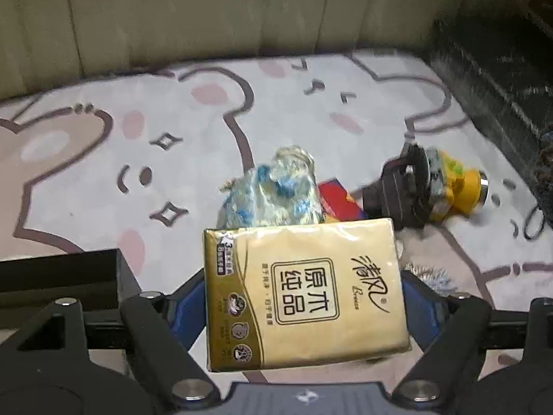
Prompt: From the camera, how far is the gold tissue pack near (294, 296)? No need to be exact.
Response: Depth: 12 centimetres.

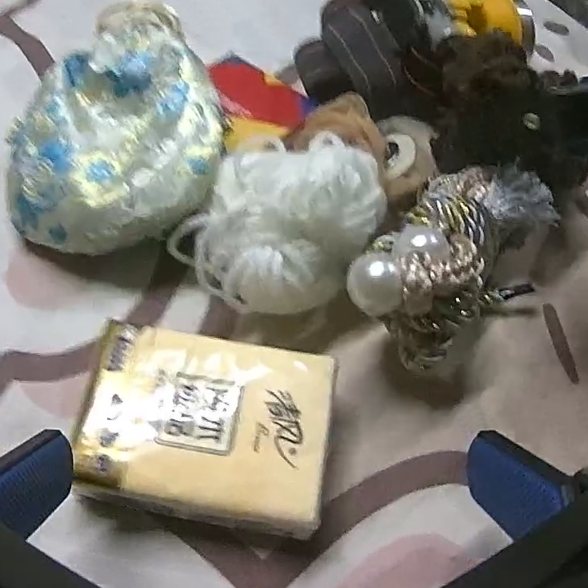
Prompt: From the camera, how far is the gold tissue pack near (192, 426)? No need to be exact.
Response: Depth: 16 centimetres.

